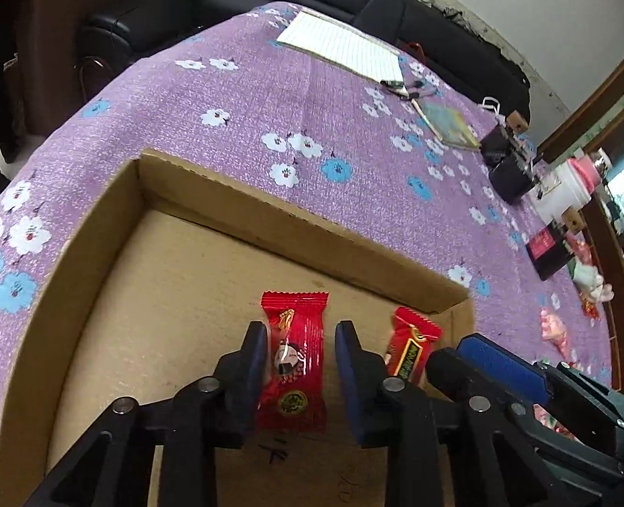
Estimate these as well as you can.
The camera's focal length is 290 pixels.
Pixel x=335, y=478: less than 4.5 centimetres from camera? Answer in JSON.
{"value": false}

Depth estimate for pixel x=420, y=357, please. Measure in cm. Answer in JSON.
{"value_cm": 14.4}

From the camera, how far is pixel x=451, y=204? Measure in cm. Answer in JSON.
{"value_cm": 25.5}

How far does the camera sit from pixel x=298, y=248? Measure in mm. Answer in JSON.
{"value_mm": 145}

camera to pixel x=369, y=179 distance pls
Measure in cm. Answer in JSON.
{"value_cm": 21.6}

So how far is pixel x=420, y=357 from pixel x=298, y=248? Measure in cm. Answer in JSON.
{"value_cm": 8.9}

